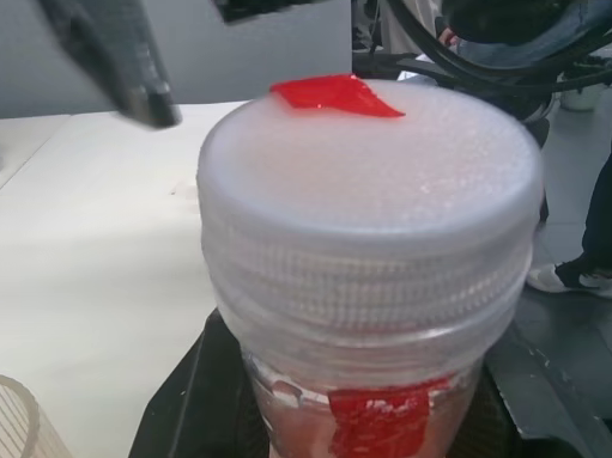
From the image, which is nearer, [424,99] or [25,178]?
[424,99]

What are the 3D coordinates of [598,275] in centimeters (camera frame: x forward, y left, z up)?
(129.6, -80.9, -12.9)

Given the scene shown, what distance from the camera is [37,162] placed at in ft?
1.722

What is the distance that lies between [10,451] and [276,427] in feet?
0.502

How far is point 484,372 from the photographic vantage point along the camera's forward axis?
60 mm

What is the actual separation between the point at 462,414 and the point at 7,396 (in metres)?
0.155

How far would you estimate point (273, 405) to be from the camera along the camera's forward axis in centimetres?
6.1

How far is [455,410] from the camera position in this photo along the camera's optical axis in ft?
0.196

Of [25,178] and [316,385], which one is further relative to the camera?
[25,178]

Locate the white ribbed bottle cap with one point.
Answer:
(369, 194)

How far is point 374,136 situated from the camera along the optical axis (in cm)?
5.9

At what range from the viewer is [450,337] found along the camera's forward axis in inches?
2.10

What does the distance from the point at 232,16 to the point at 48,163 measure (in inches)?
18.65

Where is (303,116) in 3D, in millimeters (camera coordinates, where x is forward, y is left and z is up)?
(63, 0, 15)

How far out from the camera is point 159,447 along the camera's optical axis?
5.5 cm

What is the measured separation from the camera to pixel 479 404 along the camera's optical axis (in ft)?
0.197
